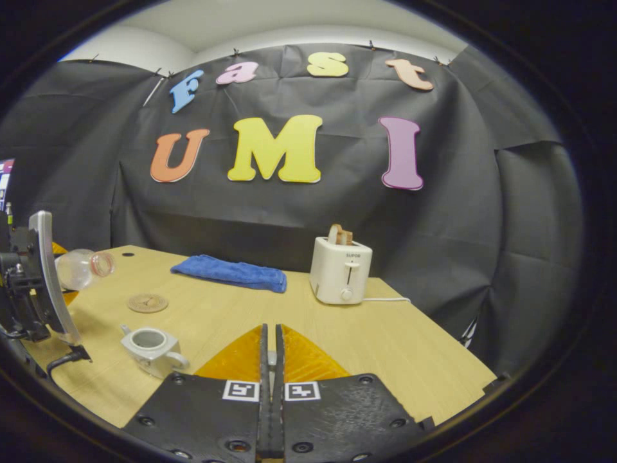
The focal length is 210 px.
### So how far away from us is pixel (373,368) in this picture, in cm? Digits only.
23.4

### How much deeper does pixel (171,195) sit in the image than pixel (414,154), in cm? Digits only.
14.0

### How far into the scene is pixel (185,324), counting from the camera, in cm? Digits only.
28.5

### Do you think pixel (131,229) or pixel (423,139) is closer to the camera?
pixel (423,139)

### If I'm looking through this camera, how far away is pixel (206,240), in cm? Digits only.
72.8

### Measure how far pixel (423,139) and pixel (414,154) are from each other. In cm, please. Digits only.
8.6

